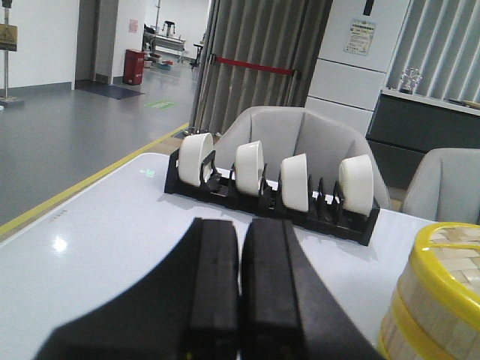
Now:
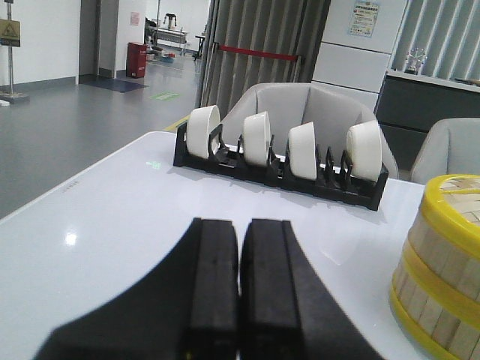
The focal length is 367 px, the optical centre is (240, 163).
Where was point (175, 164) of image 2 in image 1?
[166, 191]
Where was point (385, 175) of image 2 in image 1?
[377, 210]
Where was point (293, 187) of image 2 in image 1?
[285, 218]
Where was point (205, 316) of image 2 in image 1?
on the gripper
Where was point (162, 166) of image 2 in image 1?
[153, 192]
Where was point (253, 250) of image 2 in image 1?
on the gripper
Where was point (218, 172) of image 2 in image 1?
[209, 200]
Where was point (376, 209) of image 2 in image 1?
[367, 244]
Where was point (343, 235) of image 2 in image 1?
[332, 274]
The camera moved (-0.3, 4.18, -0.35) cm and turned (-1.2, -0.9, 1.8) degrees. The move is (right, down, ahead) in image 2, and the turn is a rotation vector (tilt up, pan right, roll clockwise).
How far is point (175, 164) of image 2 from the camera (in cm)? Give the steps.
Match in image 1: (166, 191)
Lens distortion: small
Without the rotation = (166, 191) rotated by (1.2, 0.9, -1.8) degrees = (173, 185)
Parallax in y = 185 - 164 = 21 px
Pixels from centre = 185 - 163 = 22 px
Depth = (focal length × move down - pixels from centre × move ahead) / parallax = (367 × 4.18 - 22 × (-0.35)) / 21 = (1534.06 - (-7.7)) / 21 = 1541.76 / 21 = 73.4 cm
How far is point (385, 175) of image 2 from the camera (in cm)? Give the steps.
Match in image 1: (377, 210)
Lens distortion: small
Without the rotation = (377, 210) rotated by (1.2, 0.9, -1.8) degrees = (385, 198)
Parallax in y = 198 - 175 = 23 px
Pixels from centre = 198 - 163 = 35 px
Depth = (focal length × move down - pixels from centre × move ahead) / parallax = (367 × 4.18 - 35 × (-0.35)) / 23 = (1534.06 - (-12.25)) / 23 = 1546.31 / 23 = 67.2 cm
